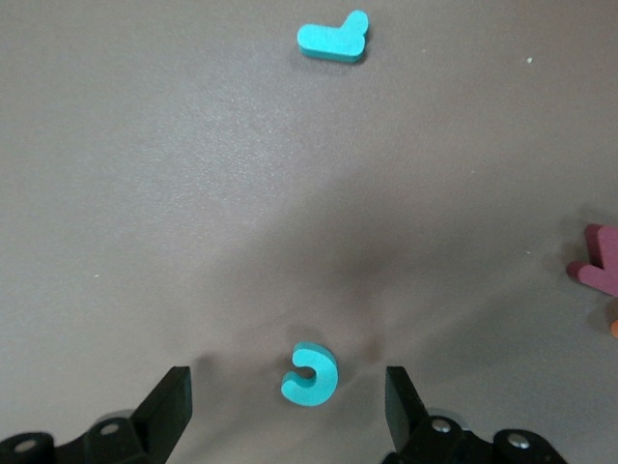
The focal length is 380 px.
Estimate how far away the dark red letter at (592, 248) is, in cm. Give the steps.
Actual size ≈ 2.5 cm
Edges: (592, 224), (592, 287)
Size in pixels = 287 − 224 = 63 px
Distance = focal length × actual size ÷ size in pixels = 380 × 2.5 ÷ 63 = 15.1 cm
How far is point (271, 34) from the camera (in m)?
0.145
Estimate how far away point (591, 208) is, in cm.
14.9
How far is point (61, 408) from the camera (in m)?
0.164
